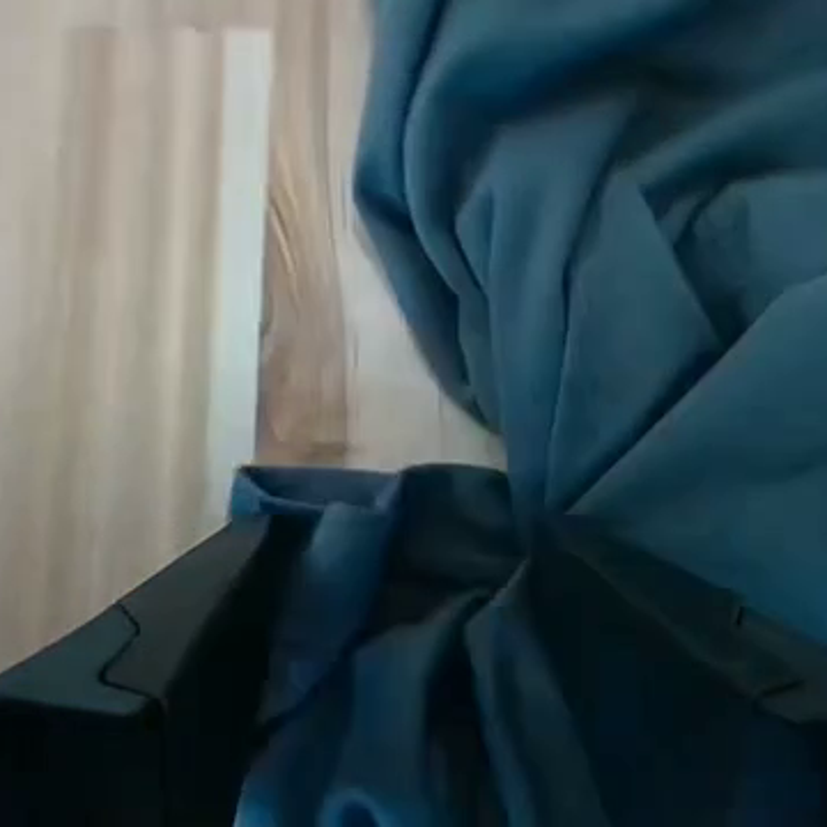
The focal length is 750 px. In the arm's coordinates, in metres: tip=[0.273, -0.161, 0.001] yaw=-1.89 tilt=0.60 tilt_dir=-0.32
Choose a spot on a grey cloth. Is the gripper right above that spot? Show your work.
Grey cloth: pixel (665, 345)
Spot straight below the gripper: (412, 554)
Gap right in the picture ≈ 0.036 m
Gap up in the picture ≈ 0.030 m
Picture right, in the arm's axes = (cos(yaw), sin(yaw)) = (cos(-1.89), sin(-1.89)) = (-0.314, -0.949)
Picture up, in the arm's axes = (-sin(yaw), cos(yaw)) = (0.949, -0.314)
Move = gap right * picture right + gap up * picture up = 0.036 * (-0.314, -0.949) + 0.030 * (0.949, -0.314) = (0.017, -0.044) m
Goal = tip + move = (0.273, -0.161) + (0.017, -0.044) = (0.290, -0.205) m
Distance to move = sqrt(0.017^2 + (-0.044)^2) = 0.047 m
Lined up (within 0.02 m)? 0.047 >= 0.02, so no
